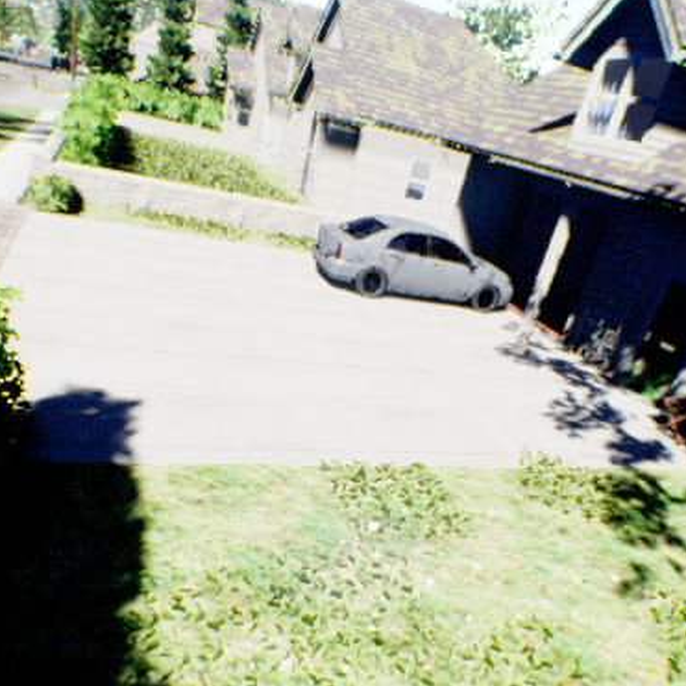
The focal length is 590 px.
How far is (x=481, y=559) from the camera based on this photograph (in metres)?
5.60

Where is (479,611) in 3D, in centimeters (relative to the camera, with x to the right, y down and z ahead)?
(120, 236, 491)

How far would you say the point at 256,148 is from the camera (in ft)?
128

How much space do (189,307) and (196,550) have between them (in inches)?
238

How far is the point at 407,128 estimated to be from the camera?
891 inches

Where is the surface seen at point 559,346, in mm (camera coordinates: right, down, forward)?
(4865, 153, 13396)

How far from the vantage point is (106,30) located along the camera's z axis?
56.6 m

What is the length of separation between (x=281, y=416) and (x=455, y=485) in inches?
90.5

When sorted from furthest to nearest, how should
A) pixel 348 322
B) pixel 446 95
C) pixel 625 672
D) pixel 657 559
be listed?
pixel 446 95 → pixel 348 322 → pixel 657 559 → pixel 625 672

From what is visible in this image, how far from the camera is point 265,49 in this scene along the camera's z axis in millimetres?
36396

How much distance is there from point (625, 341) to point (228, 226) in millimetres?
10636

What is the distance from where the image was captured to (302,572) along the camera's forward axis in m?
4.81

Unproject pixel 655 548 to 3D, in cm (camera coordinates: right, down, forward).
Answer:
(357, 236, 649)

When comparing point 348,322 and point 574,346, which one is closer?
point 348,322

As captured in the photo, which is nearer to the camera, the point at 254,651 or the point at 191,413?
the point at 254,651

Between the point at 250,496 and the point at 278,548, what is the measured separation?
0.77m

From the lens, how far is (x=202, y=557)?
4793 mm

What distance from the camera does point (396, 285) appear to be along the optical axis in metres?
13.6

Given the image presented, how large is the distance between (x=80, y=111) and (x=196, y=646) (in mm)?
17653

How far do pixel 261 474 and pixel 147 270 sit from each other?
22.3 feet

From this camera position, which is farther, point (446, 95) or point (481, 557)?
point (446, 95)

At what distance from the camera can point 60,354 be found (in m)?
7.63

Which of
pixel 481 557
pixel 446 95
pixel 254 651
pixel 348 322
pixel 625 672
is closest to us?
pixel 254 651
